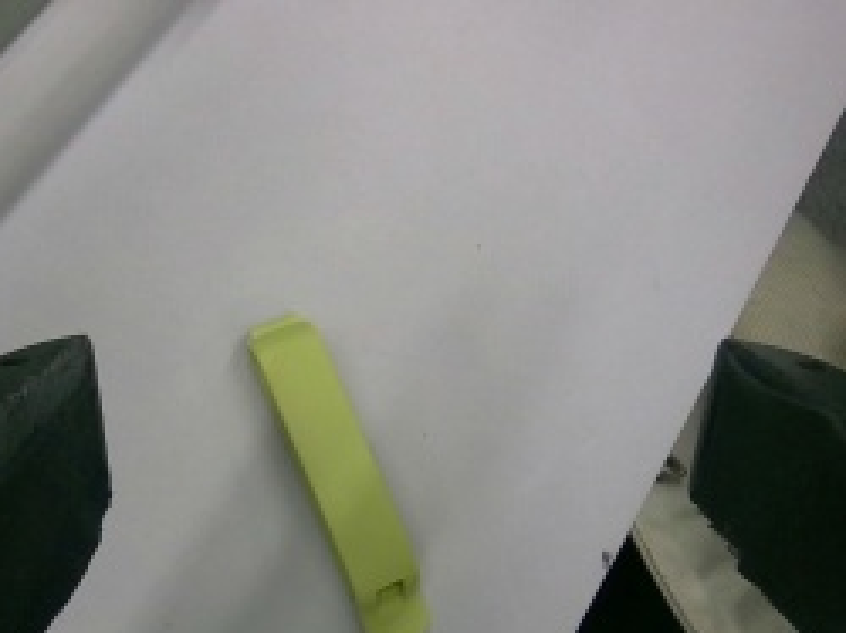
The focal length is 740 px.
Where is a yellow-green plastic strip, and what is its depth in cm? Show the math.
Position in the image: (340, 485)
Opposite edges: (314, 494), (380, 467)
Apparent size = sqrt((380 - 314)**2 + (494 - 467)**2) = 71 px
Physical size ~ 1.4 cm
Distance = focal length * physical size / apparent size = 740 * 1.4 / 71 = 14.6 cm
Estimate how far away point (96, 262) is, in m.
0.147
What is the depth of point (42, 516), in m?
0.082
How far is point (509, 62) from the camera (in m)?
0.174
